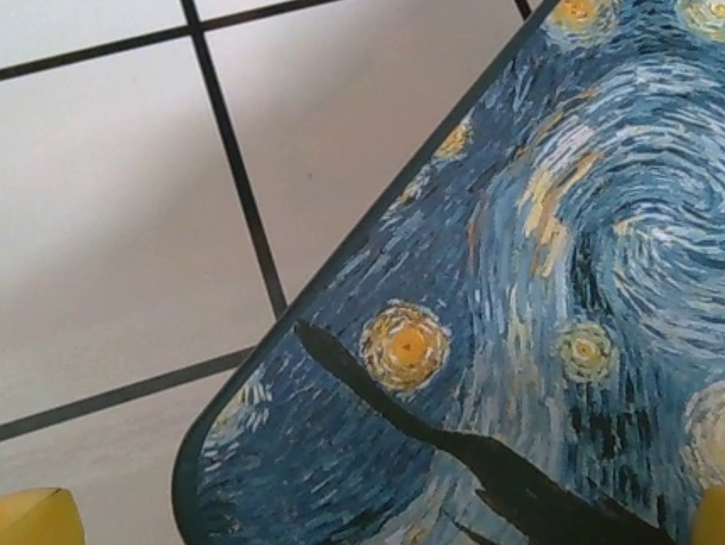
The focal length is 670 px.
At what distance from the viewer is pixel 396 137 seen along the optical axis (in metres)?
0.192

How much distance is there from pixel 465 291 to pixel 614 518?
0.038m

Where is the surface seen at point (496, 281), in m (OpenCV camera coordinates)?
(0.020, 0.001, 0.101)

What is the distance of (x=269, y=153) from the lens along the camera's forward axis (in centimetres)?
18.9

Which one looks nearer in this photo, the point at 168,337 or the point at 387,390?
the point at 387,390

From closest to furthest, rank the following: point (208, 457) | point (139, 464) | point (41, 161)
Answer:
point (208, 457) < point (139, 464) < point (41, 161)

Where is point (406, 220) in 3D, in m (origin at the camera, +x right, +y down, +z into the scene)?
(0.007, -0.008, 0.103)

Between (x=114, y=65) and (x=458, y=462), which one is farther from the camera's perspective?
(x=114, y=65)

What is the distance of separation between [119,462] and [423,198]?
0.349 feet

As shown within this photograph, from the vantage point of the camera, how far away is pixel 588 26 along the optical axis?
0.376 feet

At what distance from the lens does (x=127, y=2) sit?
20.2cm

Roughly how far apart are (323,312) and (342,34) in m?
0.129

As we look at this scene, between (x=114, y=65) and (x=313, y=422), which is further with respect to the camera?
(x=114, y=65)

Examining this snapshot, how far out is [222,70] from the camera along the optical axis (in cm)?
19.6

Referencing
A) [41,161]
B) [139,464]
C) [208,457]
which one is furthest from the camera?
[41,161]

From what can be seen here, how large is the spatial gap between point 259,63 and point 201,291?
0.232 feet

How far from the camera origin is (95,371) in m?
0.168

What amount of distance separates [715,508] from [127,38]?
0.621 ft

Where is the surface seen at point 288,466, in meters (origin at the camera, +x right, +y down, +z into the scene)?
(-0.010, 0.027, 0.092)

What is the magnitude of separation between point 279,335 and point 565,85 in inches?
2.47

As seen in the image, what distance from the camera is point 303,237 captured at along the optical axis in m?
0.182

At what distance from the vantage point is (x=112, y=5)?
20.1cm

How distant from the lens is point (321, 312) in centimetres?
9.8
